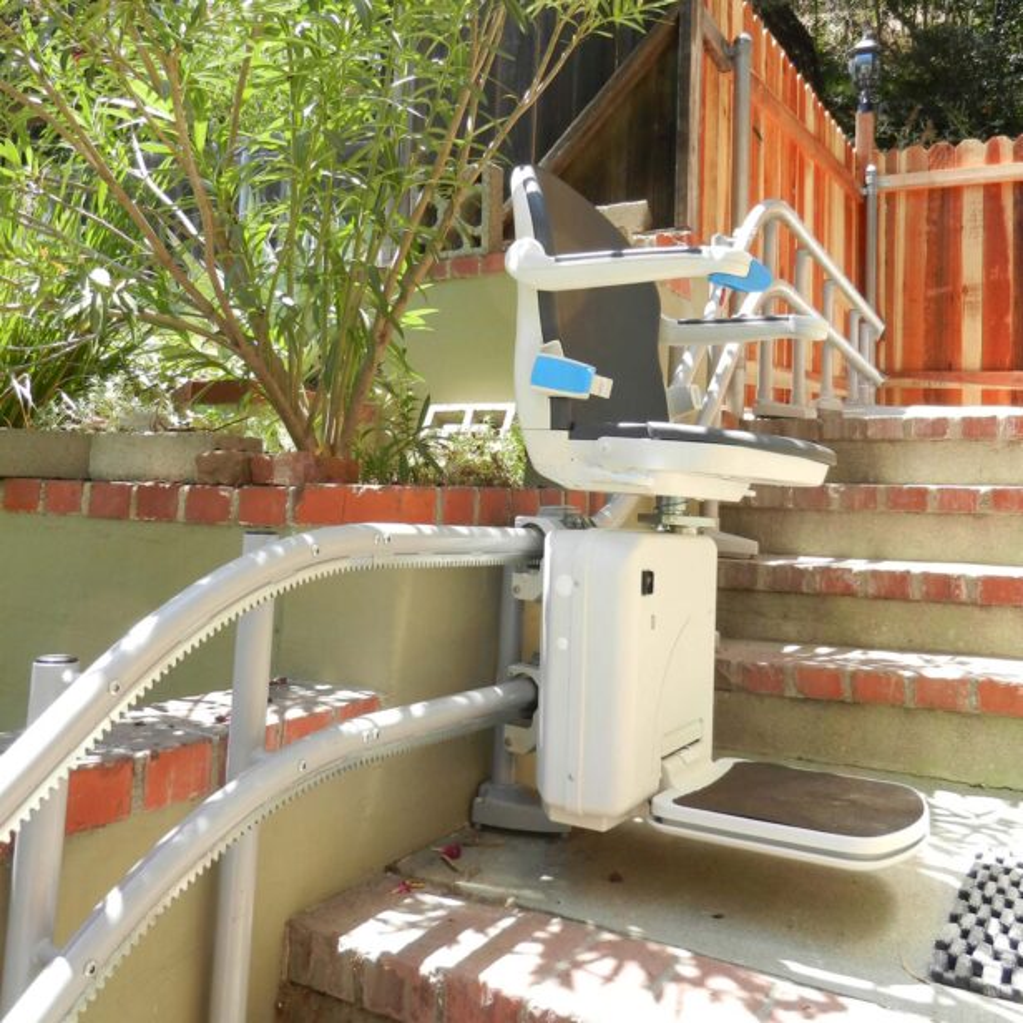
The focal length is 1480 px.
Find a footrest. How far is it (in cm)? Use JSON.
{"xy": [797, 814], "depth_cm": 211.9}
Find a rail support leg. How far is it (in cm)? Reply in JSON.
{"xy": [249, 844], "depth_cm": 190.0}
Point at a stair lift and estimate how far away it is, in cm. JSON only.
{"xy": [651, 572], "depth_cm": 211.5}
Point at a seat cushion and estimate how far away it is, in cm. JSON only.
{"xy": [706, 439], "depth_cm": 205.2}
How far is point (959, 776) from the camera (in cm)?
261.7
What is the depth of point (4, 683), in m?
2.645
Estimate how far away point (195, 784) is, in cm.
189.2
